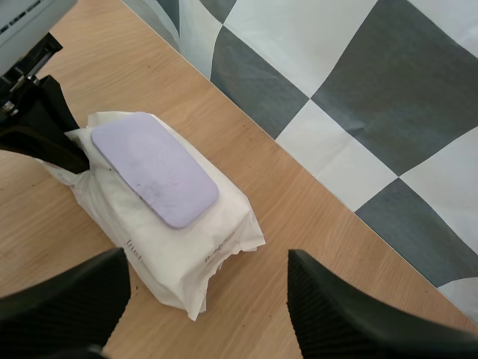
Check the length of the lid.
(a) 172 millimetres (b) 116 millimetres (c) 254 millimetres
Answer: (b) 116 millimetres
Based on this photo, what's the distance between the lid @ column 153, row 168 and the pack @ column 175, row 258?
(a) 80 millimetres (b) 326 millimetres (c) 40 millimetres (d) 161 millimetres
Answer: (a) 80 millimetres
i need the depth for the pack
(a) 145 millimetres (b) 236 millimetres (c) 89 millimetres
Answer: (b) 236 millimetres
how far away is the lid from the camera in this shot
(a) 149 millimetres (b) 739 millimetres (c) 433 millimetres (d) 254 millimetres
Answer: (d) 254 millimetres
